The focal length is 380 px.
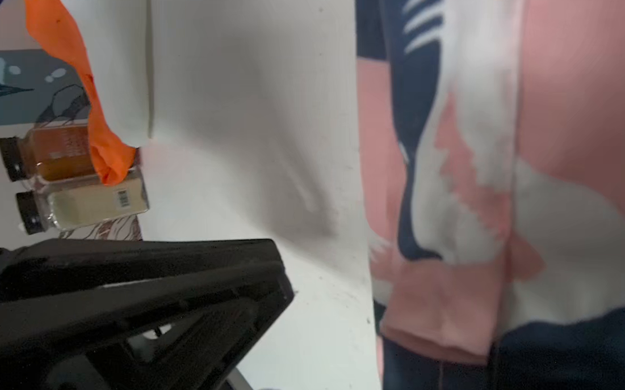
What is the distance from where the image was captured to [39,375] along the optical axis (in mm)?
115

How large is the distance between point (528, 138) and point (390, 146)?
0.137 feet

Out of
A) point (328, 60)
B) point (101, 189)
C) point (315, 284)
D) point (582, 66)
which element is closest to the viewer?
point (582, 66)

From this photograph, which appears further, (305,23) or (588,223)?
(305,23)

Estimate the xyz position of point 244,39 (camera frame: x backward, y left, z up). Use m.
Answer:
(-0.179, 0.027, 0.064)

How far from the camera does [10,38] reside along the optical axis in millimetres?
546

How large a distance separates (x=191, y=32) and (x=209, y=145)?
0.199ft

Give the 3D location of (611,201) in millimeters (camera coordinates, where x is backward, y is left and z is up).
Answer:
(-61, -56, -1)

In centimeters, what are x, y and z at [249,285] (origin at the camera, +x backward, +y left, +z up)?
(-14.3, 2.0, -3.0)

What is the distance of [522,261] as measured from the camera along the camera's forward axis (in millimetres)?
79

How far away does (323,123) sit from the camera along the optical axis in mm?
141

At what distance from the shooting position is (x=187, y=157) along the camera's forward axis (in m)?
0.303

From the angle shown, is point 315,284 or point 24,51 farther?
point 24,51

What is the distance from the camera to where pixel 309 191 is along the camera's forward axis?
0.526 ft

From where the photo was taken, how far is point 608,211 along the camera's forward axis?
2.44 inches

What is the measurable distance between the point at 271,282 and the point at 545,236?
0.326 feet

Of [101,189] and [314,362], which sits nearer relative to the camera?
[314,362]

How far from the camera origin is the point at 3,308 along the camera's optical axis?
122 mm

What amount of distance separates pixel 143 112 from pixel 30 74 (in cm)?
29.7

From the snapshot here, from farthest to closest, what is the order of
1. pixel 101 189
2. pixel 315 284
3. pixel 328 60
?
pixel 101 189 > pixel 315 284 > pixel 328 60

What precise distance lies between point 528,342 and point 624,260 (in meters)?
0.029

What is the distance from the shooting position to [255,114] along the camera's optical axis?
18.8 centimetres
